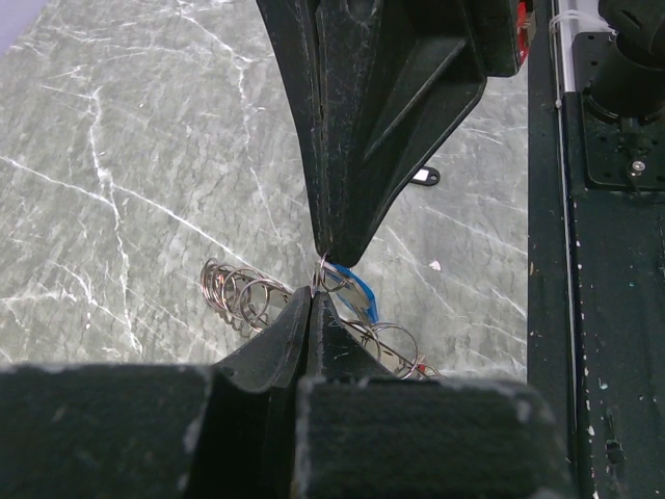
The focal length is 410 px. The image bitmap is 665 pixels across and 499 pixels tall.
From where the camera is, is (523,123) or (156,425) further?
(523,123)

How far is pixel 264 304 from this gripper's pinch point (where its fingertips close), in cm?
20.2

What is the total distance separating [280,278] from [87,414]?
32.2 centimetres

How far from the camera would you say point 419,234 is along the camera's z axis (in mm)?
353

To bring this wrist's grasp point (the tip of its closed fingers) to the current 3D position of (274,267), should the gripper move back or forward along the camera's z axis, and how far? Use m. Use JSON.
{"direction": "forward", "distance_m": 0.208}

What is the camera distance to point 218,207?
15.63 inches

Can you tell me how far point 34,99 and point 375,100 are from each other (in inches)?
23.16

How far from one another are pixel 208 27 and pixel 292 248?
0.37m

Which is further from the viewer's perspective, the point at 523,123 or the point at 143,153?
the point at 143,153

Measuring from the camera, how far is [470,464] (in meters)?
0.03

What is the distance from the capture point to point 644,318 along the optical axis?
0.29 metres

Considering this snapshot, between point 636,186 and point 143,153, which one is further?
point 143,153

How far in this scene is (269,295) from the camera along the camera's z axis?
346mm

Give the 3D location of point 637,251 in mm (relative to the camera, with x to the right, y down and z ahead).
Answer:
(241, -1, 316)

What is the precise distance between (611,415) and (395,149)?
0.26 meters

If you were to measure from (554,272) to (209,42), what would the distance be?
488mm

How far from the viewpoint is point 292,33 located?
0.353 ft

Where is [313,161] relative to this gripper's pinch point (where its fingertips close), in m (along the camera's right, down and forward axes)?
(0.001, -0.045, -0.027)

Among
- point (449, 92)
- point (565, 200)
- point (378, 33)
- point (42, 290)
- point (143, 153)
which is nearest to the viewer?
point (378, 33)

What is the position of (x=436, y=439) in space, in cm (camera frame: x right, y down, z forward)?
(0.8, 1.4, 3.0)

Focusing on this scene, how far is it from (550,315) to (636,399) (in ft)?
0.24

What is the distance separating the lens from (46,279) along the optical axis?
385 millimetres

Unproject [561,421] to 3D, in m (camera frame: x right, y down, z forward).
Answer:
(0.159, 0.117, 0.277)

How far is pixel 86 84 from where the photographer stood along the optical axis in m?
0.52

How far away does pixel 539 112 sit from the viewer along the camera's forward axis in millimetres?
403

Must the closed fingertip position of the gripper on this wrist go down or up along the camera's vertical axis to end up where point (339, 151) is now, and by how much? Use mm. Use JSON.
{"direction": "up", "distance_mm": 46}

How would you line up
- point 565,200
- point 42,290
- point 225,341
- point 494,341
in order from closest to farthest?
point 494,341
point 225,341
point 565,200
point 42,290
